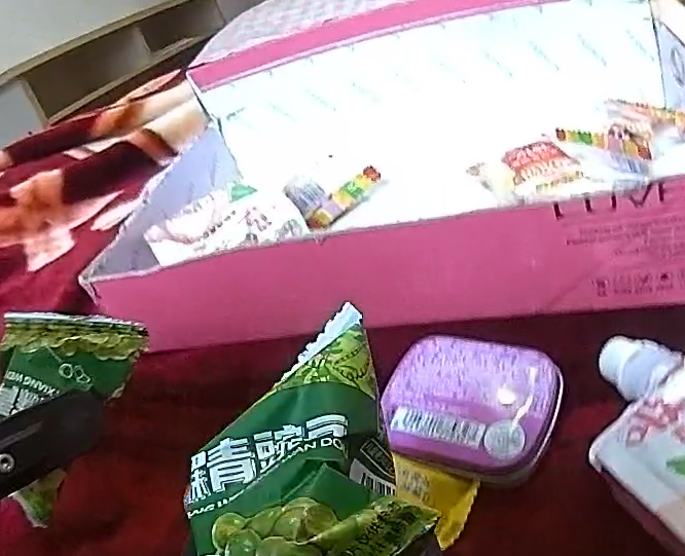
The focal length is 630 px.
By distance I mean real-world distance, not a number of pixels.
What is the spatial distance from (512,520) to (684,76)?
222mm

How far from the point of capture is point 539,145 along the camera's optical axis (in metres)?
0.274

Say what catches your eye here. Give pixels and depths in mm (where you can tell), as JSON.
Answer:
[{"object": "purple tin", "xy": [469, 396], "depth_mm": 198}, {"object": "yellow packet", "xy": [438, 498]}, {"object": "open pink box", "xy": [418, 283], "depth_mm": 226}]

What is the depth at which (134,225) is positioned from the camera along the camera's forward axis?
0.318 metres

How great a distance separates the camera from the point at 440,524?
0.177 meters

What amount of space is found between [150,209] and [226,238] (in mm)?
64

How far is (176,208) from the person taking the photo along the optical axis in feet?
1.157

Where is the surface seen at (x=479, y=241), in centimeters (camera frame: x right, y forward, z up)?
(4.5, 20.6, 1.3)

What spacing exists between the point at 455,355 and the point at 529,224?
0.051 meters

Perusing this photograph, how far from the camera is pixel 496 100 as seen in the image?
0.342 m

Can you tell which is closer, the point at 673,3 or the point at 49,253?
the point at 49,253

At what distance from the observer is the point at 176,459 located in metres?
0.244

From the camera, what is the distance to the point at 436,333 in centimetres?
23.3

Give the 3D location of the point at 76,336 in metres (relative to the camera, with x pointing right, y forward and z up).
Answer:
(-0.085, 0.189, -0.017)

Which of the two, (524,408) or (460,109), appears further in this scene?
(460,109)

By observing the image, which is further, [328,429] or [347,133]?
[347,133]

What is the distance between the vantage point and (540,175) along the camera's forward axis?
0.252m

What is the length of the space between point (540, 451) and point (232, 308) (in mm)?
138
